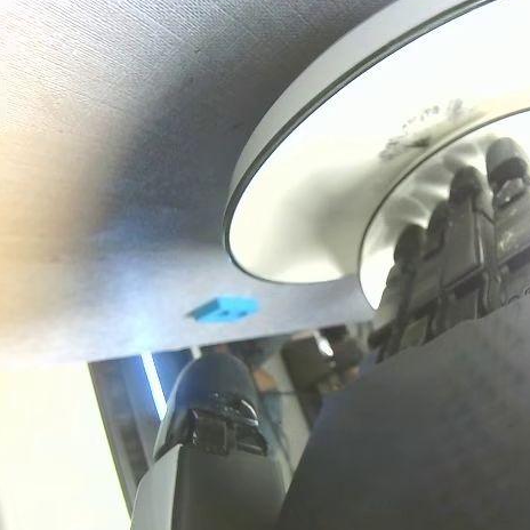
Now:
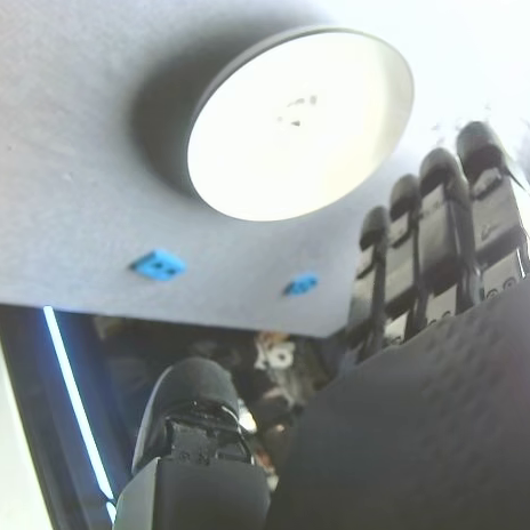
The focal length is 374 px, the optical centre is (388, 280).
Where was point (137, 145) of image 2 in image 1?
[159, 206]
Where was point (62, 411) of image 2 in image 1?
[146, 409]
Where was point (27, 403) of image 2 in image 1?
[112, 402]
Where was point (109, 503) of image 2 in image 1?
hidden
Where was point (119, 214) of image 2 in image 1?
[158, 279]
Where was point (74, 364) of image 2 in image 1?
[160, 353]
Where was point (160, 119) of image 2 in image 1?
[188, 166]
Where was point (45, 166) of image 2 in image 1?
[12, 257]
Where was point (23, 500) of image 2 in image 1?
[109, 507]
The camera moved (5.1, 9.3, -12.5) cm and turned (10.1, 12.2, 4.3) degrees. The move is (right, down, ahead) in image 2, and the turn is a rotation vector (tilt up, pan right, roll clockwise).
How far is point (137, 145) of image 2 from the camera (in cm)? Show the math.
Same point in image 1: (159, 206)
Lens distortion: small
Corrected for the turn = (159, 206) rotated by (-10.1, -12.2, -4.3) degrees = (33, 289)
Disparity in y = 289 - 145 = 144 px
Pixels from centre = 289 - 280 = 9 px
Depth = (focal length * move down - pixels from centre * move ahead) / disparity = (374 * 9.3 - 9 * (-12.5)) / 144 = (3478.2 - (-112.5)) / 144 = 3590.7 / 144 = 24.9 cm
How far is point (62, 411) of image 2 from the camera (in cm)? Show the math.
Same point in image 1: (146, 409)
Lens distortion: too large to triangulate
Depth: about 49.6 cm
